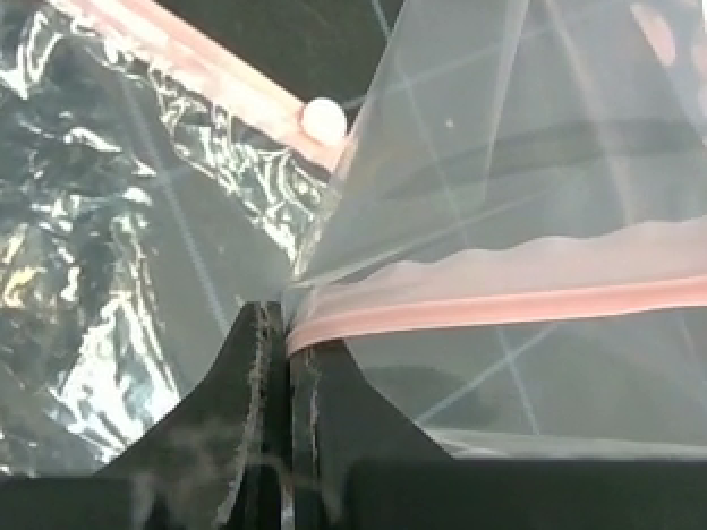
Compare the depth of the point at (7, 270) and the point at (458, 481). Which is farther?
the point at (7, 270)
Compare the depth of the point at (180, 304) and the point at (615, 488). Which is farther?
the point at (180, 304)
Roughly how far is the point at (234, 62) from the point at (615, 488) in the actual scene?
25.5 centimeters
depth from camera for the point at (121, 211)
25.0 centimeters
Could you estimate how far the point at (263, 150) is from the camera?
28.1 centimeters
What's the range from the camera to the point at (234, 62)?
27.5 centimeters
